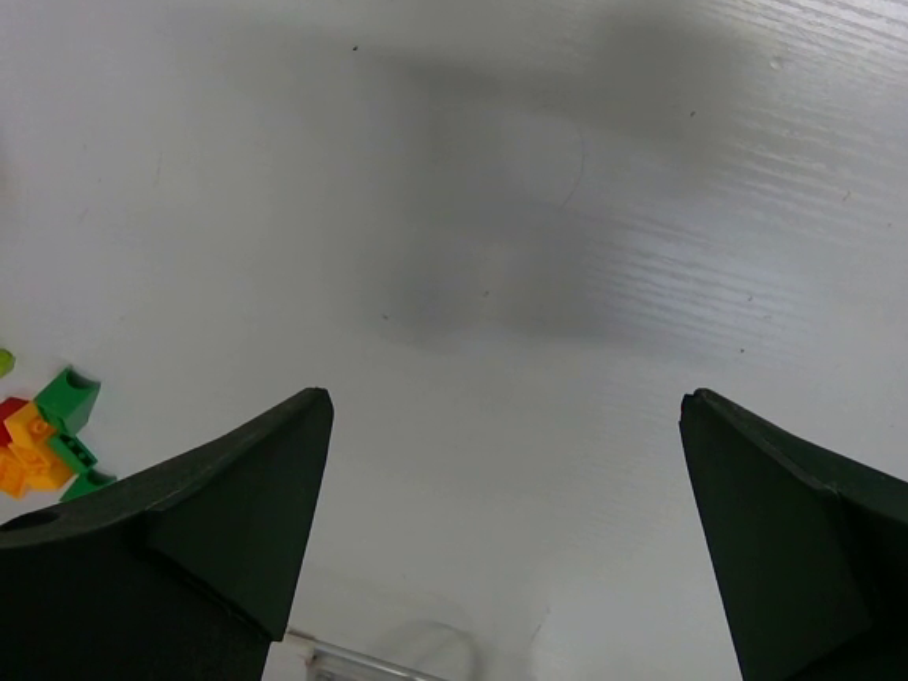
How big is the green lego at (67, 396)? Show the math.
Real span ≈ 2.2 cm
Edges: (52, 381), (87, 417)
Apparent span = √((87 - 52)² + (417 - 381)²) = 50 px
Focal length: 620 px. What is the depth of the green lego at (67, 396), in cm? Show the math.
Distance = focal length × real span / apparent span = 620 × 2.2 / 50 = 27.3 cm
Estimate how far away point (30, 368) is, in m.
0.28
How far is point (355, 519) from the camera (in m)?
0.30
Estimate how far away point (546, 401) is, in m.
0.24
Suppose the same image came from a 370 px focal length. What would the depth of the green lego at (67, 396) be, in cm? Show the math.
Distance = focal length × real span / apparent span = 370 × 2.2 / 50 = 16.3 cm
